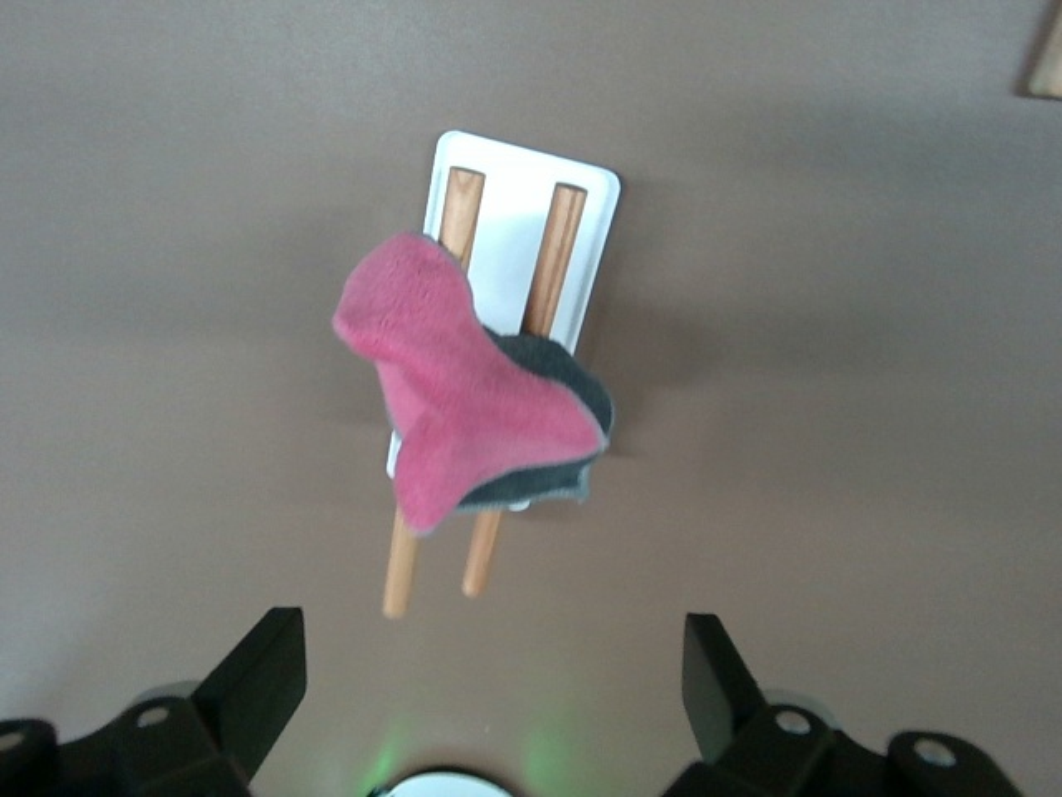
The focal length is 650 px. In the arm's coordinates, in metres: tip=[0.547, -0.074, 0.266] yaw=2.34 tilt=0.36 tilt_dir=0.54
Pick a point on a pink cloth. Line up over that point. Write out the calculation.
Pink cloth: at (473, 415)
Where the gripper would land: (533, 435)
Gap right in the image ~ -0.024 m
Gap up in the image ~ 0.013 m
Image right, in the arm's axes = (cos(yaw), sin(yaw)) = (cos(2.34), sin(2.34)) = (-0.696, 0.718)
Image up, in the arm's axes = (-sin(yaw), cos(yaw)) = (-0.718, -0.696)
Move = gap right * image right + gap up * image up = -0.024 * (-0.696, 0.718) + 0.013 * (-0.718, -0.696) = (0.007, -0.026) m
Goal = tip + move = (0.547, -0.074) + (0.007, -0.026) = (0.554, -0.100) m
Distance to move = sqrt(0.007**2 + (-0.026)**2) = 0.027 m
Lined up before the move (within 0.02 m)? 0.027 >= 0.02, so no
